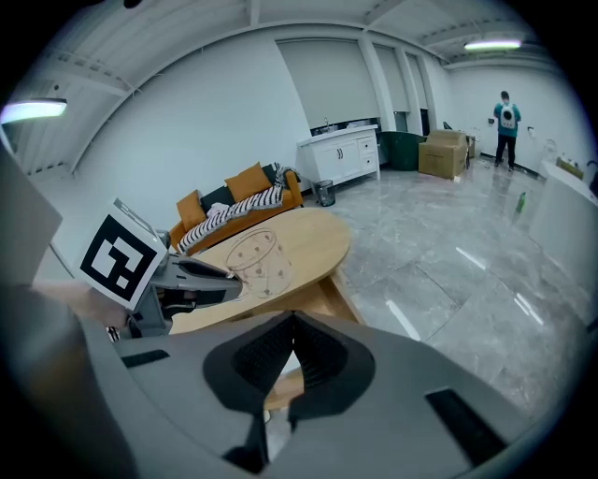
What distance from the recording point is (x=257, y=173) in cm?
172.5

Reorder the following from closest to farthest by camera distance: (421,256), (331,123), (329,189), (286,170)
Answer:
(421,256) → (286,170) → (329,189) → (331,123)

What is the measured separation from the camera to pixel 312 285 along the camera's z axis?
1.516ft

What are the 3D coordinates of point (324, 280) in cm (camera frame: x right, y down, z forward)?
(9.9, 12.8, 46.4)

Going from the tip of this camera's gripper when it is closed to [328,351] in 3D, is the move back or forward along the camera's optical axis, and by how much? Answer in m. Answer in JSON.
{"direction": "back", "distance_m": 0.036}

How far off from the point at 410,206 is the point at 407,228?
407mm

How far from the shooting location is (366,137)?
5.009 feet

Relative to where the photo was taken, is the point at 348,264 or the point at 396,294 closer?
the point at 396,294

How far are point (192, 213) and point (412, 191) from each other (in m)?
2.832

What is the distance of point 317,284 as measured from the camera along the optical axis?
461mm

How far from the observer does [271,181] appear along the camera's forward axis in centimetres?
185.2

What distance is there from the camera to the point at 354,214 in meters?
1.362

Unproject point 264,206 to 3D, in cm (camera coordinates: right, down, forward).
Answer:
(-33.0, -39.0, 147.6)

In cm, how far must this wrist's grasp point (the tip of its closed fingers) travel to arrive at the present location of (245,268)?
10.2

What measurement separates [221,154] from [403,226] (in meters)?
2.260

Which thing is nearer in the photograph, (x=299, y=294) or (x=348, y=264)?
(x=299, y=294)

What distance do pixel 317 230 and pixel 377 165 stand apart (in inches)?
79.04

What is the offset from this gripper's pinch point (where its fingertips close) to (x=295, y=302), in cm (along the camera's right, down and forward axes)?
(0.8, 14.3, 33.4)

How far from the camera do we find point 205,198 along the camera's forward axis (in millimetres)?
1798

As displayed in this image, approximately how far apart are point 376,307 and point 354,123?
290.6 centimetres

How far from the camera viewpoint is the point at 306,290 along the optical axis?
458 mm

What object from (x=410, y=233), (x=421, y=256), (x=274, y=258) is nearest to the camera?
(x=274, y=258)

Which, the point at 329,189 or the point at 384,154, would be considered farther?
the point at 384,154

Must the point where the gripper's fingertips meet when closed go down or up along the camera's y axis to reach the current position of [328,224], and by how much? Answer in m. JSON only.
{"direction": "up", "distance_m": 0.121}

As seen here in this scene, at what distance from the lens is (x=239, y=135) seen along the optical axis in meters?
1.555

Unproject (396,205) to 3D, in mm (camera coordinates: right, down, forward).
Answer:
(1041, -383, 1250)

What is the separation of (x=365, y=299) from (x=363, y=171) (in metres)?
1.800
